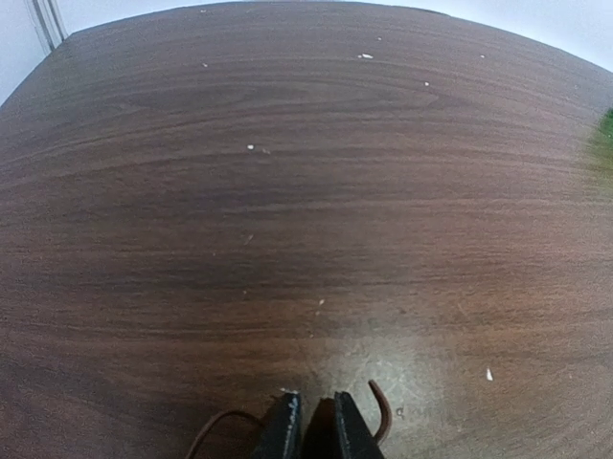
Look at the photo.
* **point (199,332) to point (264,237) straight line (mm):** 46
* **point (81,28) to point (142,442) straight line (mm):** 524
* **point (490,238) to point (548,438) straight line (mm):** 94
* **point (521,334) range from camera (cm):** 11.2
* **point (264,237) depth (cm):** 13.1
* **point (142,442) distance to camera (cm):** 8.4
